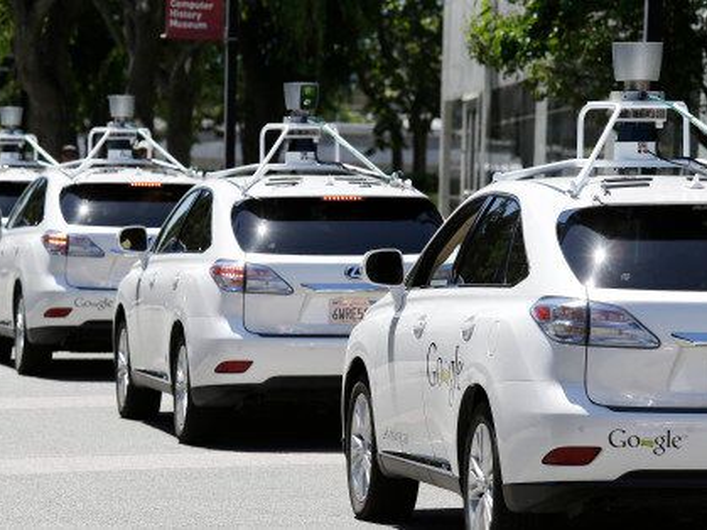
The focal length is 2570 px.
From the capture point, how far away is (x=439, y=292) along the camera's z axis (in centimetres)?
1050

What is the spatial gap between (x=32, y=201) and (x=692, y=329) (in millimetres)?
12828

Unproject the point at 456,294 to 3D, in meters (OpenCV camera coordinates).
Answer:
(0.41, 0.12, 10.24)

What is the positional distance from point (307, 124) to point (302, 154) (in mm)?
224

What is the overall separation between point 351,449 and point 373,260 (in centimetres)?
112

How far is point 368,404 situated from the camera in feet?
37.7

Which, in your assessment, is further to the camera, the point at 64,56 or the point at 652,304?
the point at 64,56

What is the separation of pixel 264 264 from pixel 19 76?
25.6 metres

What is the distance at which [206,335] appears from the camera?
14640mm

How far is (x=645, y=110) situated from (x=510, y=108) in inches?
1322

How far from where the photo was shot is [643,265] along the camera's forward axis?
30.2 ft

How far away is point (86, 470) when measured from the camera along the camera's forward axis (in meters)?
13.7

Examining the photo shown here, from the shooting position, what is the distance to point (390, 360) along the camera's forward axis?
10975 mm

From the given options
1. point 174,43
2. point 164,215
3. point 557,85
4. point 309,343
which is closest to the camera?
point 309,343

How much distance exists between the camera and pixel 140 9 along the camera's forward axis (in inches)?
1477

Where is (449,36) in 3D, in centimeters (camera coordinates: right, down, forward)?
(194, -460, 5169)

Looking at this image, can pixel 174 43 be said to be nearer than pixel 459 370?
No

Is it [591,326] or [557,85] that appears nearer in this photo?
[591,326]

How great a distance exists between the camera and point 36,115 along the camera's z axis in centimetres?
4018

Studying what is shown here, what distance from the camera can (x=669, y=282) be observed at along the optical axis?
916 cm

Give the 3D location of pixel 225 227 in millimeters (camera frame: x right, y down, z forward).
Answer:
(-749, -222, 15030)

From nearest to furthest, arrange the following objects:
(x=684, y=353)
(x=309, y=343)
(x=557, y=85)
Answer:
(x=684, y=353) < (x=309, y=343) < (x=557, y=85)

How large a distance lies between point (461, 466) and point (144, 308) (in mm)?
6558
